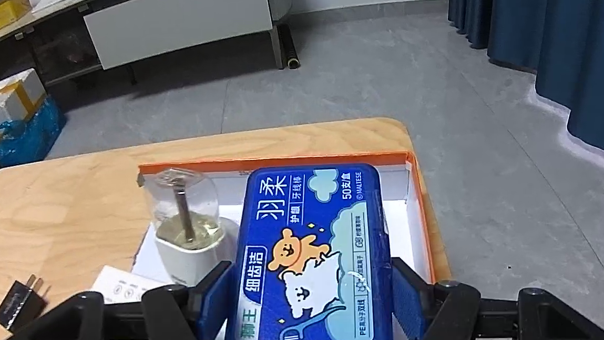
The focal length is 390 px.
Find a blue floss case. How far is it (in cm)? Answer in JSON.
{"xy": [312, 302], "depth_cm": 11.6}
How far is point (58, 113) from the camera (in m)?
1.24
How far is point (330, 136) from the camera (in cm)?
38.3
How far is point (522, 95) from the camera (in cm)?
105.2
